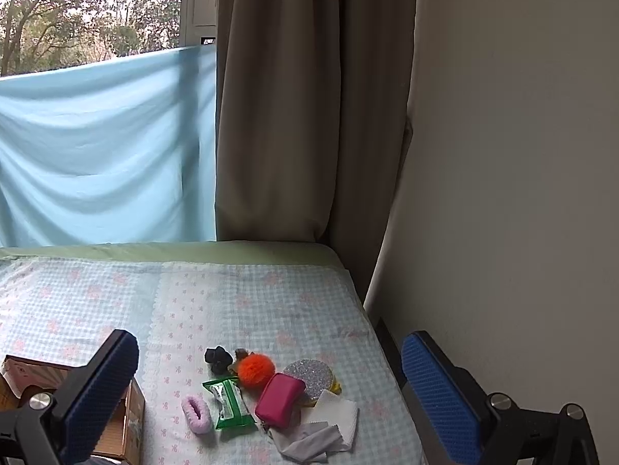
- What's the depth of the lilac scrunchie near (196,413) in this frame, in mm? Roughly is fine. Number only.
= 484
- What's the depth of the magenta pouch in this frame, in mm? Roughly is fine. Number only.
= 497
- What's the depth of the green tissue packet in this frame, in mm? Roughly is fine. Number only.
= 499
- What's the depth of the dark scrunchie near (218,358) in this frame, in mm? Roughly is fine. Number only.
= 581
- What's the depth of the glittery silver disc in this frame, in mm? Roughly is fine. Number only.
= 584
- What's the depth of the orange pom-pom in this frame, in mm? Roughly is fine. Number only.
= 553
